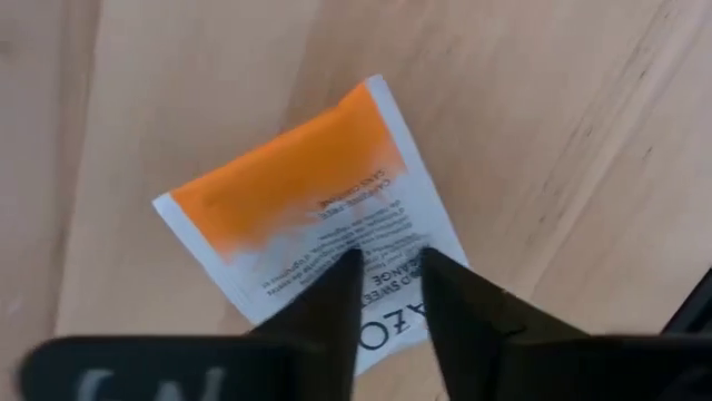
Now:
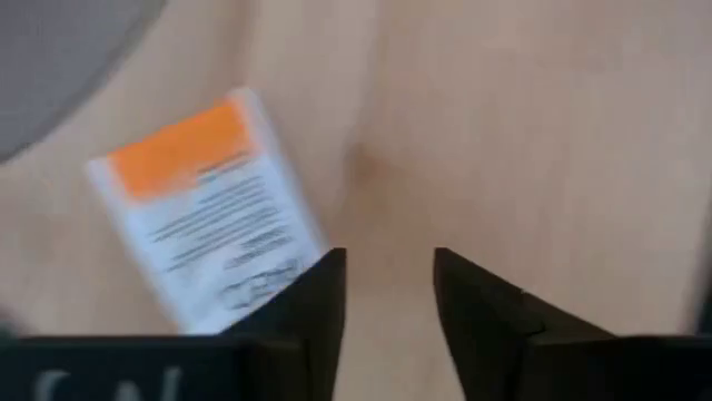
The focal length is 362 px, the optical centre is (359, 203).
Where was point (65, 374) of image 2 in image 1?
on the gripper
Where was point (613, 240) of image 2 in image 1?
out of view
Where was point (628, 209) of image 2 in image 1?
out of view
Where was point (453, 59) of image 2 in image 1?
out of view
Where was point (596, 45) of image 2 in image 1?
out of view
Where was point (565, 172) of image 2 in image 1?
out of view
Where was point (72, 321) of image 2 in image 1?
out of view
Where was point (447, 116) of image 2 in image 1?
out of view
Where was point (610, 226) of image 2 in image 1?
out of view
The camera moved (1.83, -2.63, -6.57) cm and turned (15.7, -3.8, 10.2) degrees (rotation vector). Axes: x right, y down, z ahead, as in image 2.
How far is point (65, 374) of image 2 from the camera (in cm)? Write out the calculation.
In image 1: it moves with the camera, so can't triangulate
Depth ≈ 3.5 cm
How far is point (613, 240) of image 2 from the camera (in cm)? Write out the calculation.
In image 1: out of view, so can't triangulate
Depth ≈ 14.6 cm
